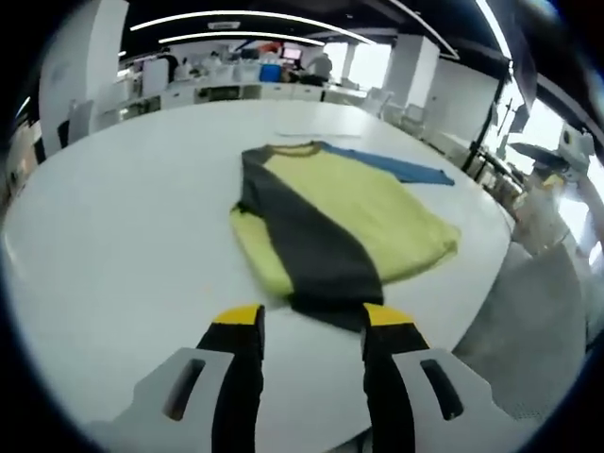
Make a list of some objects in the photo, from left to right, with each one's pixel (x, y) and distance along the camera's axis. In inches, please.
1. white office chair: [224, 74], 63.5 in
2. white office chair: [243, 72], 68.8 in
3. computer monitor: [290, 54], 144.0 in
4. white office chair: [375, 103], 85.1 in
5. white office chair: [412, 120], 116.7 in

